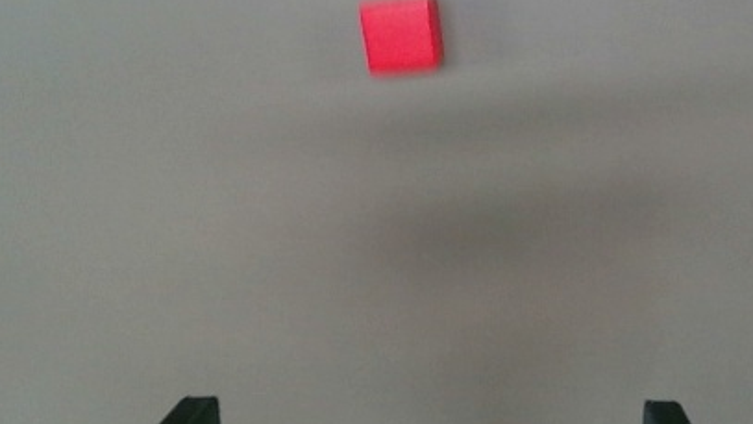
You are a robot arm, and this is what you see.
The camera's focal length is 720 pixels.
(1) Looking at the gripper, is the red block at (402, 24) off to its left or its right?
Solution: left
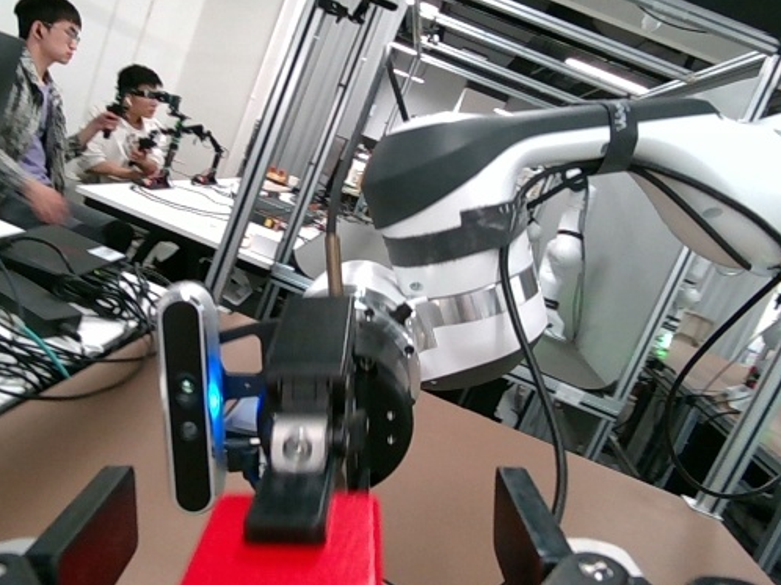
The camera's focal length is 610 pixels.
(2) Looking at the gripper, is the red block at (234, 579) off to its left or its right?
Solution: left
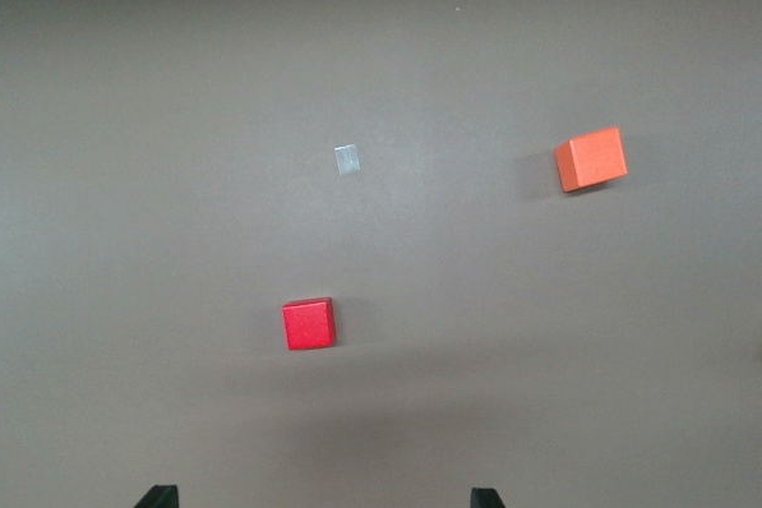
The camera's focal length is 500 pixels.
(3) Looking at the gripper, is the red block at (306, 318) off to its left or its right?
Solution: left
